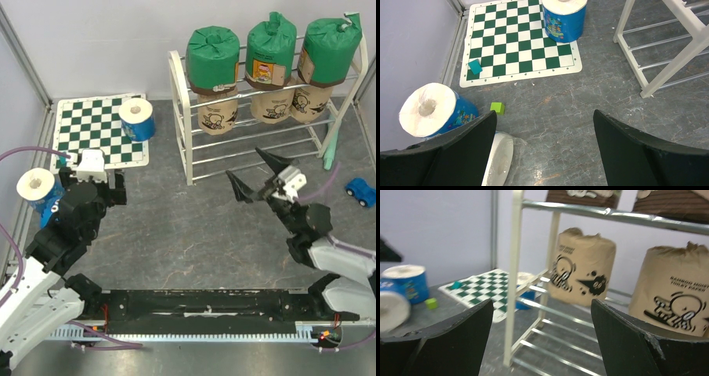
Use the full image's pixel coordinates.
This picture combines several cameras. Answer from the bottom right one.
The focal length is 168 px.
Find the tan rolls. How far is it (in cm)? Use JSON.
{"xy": [581, 267], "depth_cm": 26.8}
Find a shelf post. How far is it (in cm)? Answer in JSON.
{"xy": [513, 267], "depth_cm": 28.6}
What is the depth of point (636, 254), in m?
0.535
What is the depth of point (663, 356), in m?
0.061
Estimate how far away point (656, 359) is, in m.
0.064
